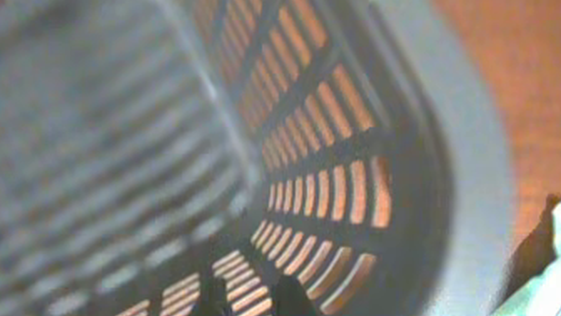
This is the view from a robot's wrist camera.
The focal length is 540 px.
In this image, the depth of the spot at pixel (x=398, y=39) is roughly 15.3 cm.
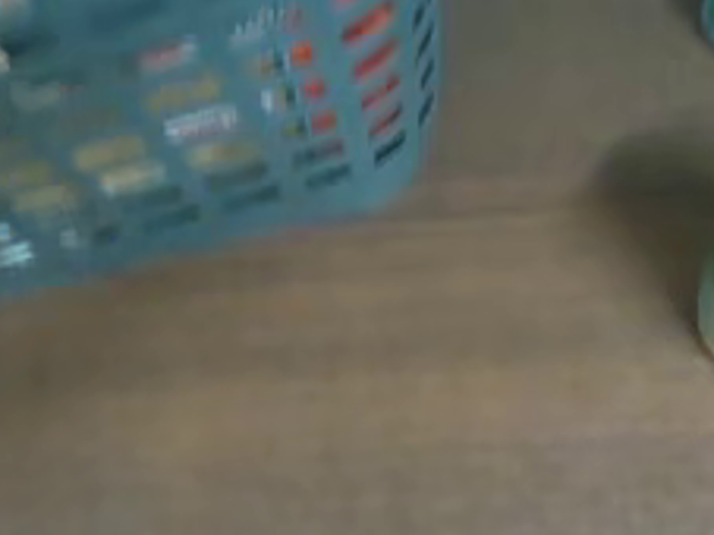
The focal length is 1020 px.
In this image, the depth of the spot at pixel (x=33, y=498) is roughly 44.9 cm.
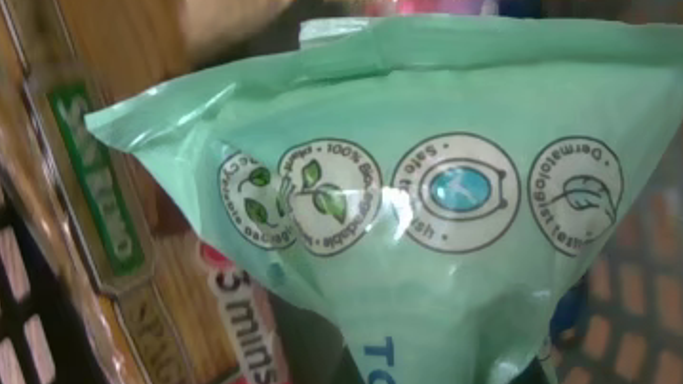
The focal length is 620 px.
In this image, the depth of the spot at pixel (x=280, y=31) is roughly 26.8 cm.
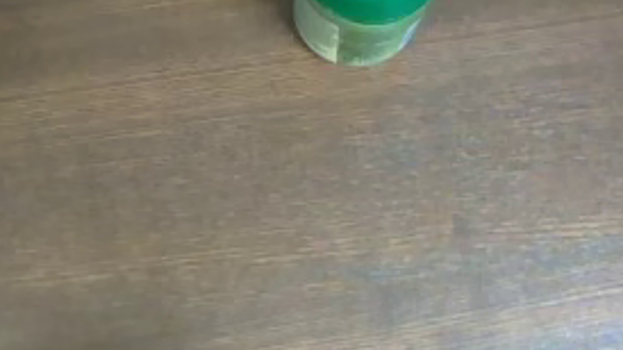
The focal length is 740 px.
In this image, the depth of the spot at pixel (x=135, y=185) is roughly 39.4 cm.
